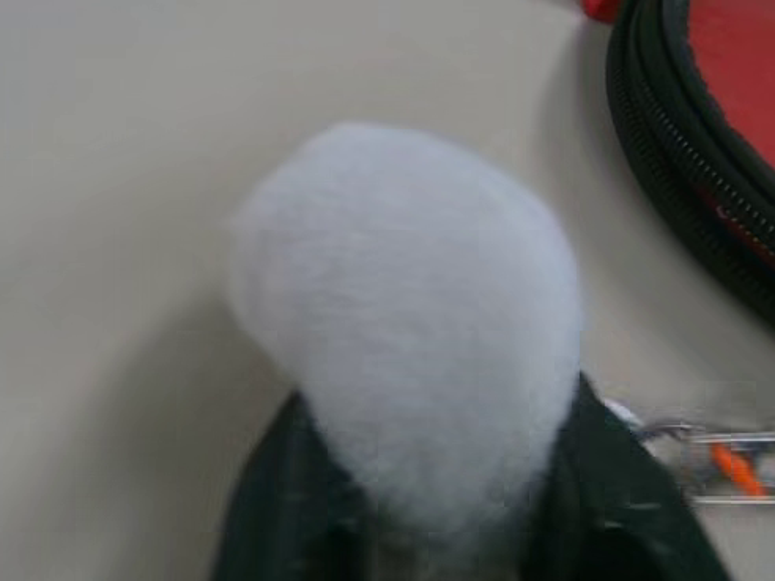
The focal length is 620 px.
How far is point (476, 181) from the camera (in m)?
0.07
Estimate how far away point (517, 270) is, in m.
0.07
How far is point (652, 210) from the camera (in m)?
0.14
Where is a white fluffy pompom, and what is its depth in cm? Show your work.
Position in the image: (404, 277)
Opposite edges: (317, 418), (566, 244)
Size in the image = √((566 − 317)² + (418 − 244)²) = 304 px
Actual size ≈ 3.6 cm
Depth = focal length × actual size ÷ size in the image = 620 × 3.6 ÷ 304 = 7.3 cm
